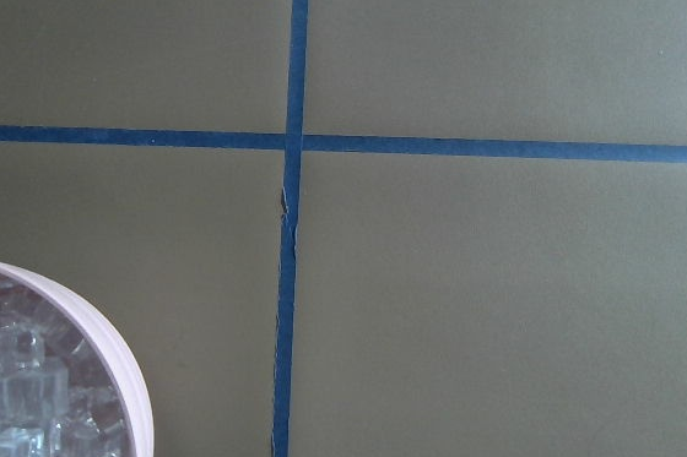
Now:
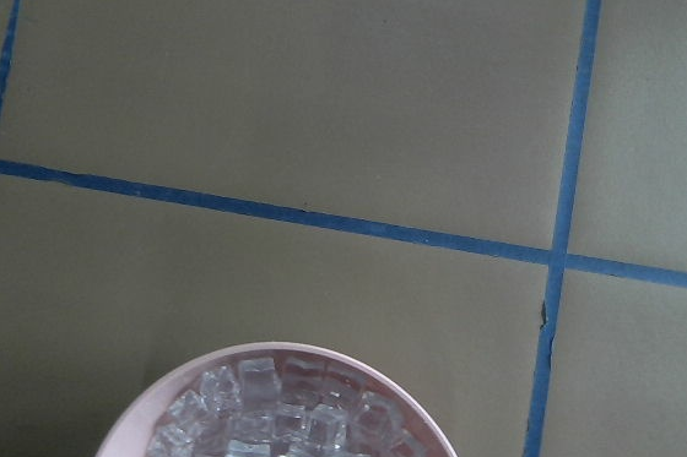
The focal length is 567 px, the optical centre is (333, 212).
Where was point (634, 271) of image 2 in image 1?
[376, 144]
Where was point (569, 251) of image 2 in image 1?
[305, 132]
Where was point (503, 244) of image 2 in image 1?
[233, 133]
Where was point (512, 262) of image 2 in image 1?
[245, 151]
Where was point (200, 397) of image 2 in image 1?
out of view
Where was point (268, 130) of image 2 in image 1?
out of view
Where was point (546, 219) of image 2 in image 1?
[277, 101]
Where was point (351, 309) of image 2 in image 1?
[79, 224]
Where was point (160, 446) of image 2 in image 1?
out of view
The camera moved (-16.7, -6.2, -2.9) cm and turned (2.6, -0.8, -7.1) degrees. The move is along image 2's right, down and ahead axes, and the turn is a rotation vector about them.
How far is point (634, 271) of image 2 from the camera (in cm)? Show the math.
Same point in image 1: (376, 144)
Lens distortion: small
With the camera's turn undone = (376, 144) rotated by (-2.6, 0.8, 7.1) degrees = (390, 176)
Disparity in x = 390 - 634 = -244 px
Pixels from centre = 390 - 333 = 57 px
Depth = (focal length × move right - pixels from centre × move ahead) / disparity = (567 × (-16.7) - 57 × (-2.9)) / (-244) = (-9468.9 - (-165.3)) / (-244) = -9303.6 / (-244) = 38.1 cm
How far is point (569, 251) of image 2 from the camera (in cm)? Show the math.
Same point in image 1: (305, 132)
Lens distortion: small
With the camera's turn undone = (305, 132) rotated by (-2.6, 0.8, 7.1) degrees = (321, 156)
Disparity in x = 321 - 569 = -248 px
Pixels from centre = 321 - 333 = -12 px
Depth = (focal length × move right - pixels from centre × move ahead) / disparity = (567 × (-16.7) - (-12) × (-2.9)) / (-248) = (-9468.9 - 34.8) / (-248) = -9503.7 / (-248) = 38.3 cm
